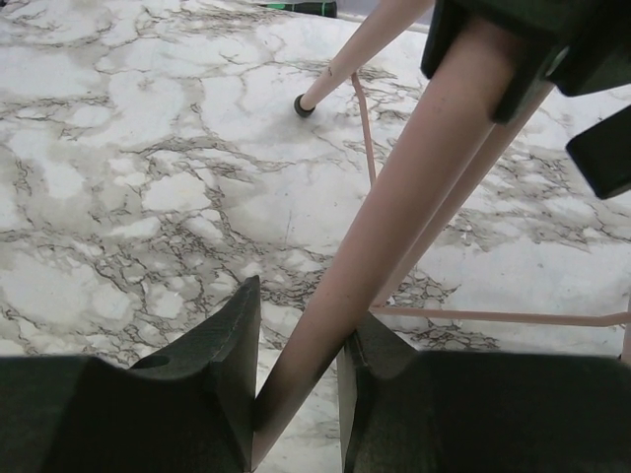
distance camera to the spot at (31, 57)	394 millimetres.
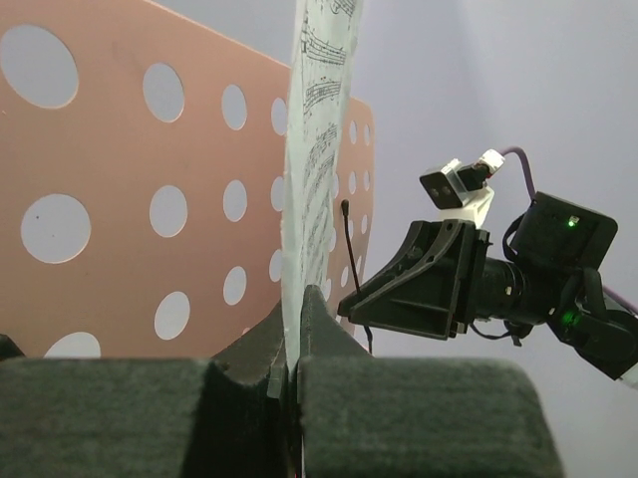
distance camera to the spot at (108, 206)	128 millimetres.
